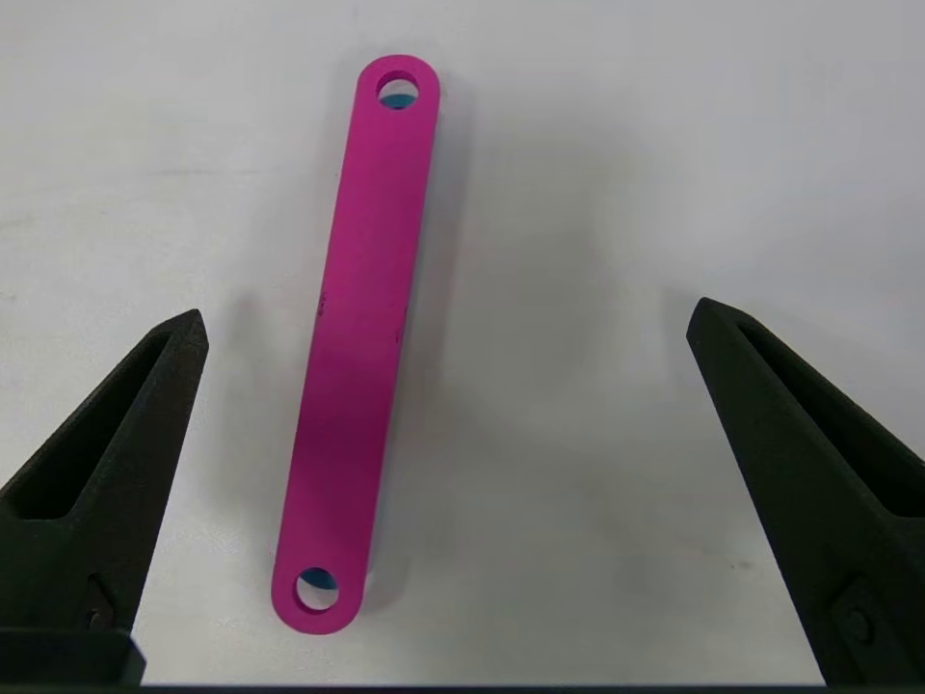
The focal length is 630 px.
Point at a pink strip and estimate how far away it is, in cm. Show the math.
Pixel: (379, 205)
Edges: (310, 632), (403, 54)
Span in the image = sqrt((403 - 310)**2 + (632 - 54)**2) = 585 px
Real span ~ 13.2 cm
Distance from the camera = focal length * real span / span in the image = 630 * 13.2 / 585 = 14.2 cm
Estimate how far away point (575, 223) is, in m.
0.155
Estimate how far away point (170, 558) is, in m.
0.148
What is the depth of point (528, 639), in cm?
14.2
